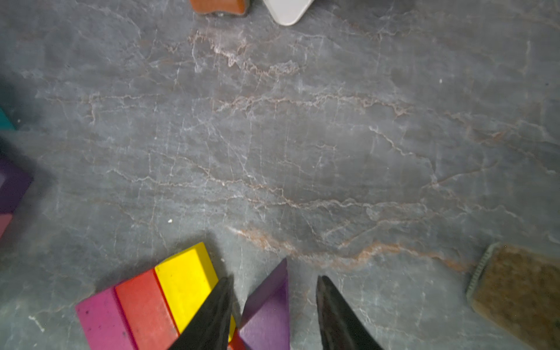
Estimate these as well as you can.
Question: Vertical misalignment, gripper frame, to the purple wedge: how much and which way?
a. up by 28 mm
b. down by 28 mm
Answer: b

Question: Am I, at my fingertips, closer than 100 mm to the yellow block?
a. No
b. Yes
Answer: b

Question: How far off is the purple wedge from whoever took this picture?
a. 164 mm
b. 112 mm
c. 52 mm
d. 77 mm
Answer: b

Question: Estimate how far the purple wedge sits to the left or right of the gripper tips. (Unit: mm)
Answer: Left by 4 mm.

